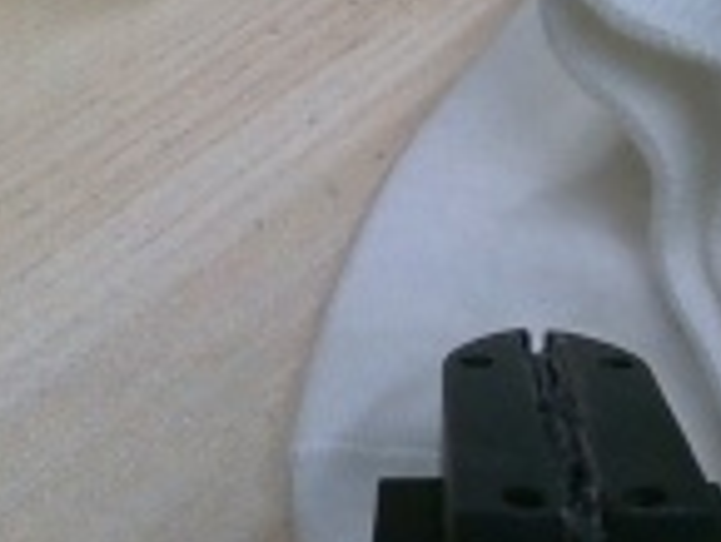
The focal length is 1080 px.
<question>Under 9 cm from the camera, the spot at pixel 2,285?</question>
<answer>No</answer>
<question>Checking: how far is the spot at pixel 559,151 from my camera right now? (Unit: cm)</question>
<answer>The spot at pixel 559,151 sits about 13.5 cm away.</answer>
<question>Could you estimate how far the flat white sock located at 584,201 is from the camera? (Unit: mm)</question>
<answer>Its depth is about 131 mm.</answer>
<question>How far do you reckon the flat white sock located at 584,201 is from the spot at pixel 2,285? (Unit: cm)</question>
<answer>Estimated: 6.8 cm.</answer>
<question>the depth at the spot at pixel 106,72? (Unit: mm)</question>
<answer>I'd estimate 135 mm.</answer>
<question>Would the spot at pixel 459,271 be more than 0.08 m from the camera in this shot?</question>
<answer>Yes</answer>
